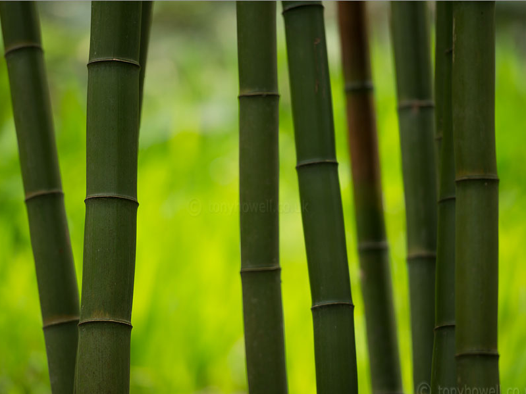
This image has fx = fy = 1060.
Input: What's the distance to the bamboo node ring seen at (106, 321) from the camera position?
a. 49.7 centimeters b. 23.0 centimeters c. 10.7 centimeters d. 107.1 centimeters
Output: d. 107.1 centimeters
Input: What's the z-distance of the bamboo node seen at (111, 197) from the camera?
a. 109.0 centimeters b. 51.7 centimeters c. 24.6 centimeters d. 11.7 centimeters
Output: a. 109.0 centimeters
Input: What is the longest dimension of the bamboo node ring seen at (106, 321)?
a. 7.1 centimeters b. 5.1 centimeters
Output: b. 5.1 centimeters
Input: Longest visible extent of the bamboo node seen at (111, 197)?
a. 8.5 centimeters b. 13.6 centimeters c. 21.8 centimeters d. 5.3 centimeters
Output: d. 5.3 centimeters
